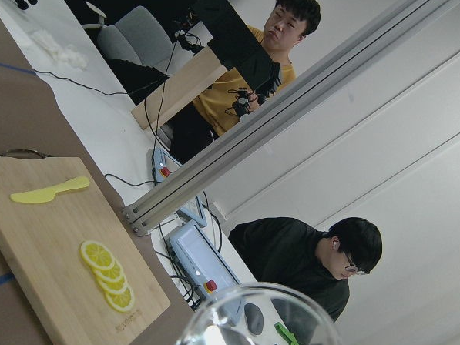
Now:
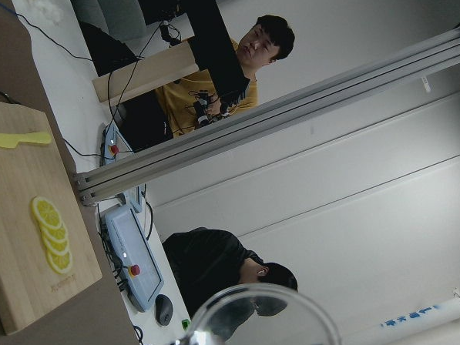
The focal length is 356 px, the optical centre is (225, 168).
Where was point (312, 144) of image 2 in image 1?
[371, 109]
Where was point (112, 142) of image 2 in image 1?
[162, 165]
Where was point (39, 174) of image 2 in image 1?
[83, 218]
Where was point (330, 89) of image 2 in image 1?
[357, 46]
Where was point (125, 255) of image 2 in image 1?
[198, 273]
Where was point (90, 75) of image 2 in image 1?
[127, 107]
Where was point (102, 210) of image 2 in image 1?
[165, 234]
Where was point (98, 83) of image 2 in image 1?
[136, 112]
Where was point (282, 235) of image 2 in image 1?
[364, 212]
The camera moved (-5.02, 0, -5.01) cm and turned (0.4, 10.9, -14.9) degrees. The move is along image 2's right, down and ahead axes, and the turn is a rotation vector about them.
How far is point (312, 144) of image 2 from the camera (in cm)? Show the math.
Same point in image 1: (371, 109)
Lens distortion: small
Without the rotation = (371, 109) rotated by (-0.4, -10.9, 14.9) degrees = (306, 144)
Parallax in x = 306 - 312 = -6 px, too small to triangulate
Depth ≈ 259.1 cm
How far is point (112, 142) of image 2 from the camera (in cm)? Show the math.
Same point in image 1: (162, 165)
Lens distortion: small
Without the rotation = (162, 165) rotated by (-0.4, -10.9, 14.9) degrees = (92, 141)
Parallax in x = 92 - 112 = -20 px
Pixels from centre = 92 - 225 = -133 px
Depth = (focal length · move right - pixels from centre · move ahead) / parallax = (356 · (-5.02) - (-133) · (-5.01)) / (-20) = (-1787.12 - 666.33) / (-20) = -2453.45 / (-20) = 122.7 cm
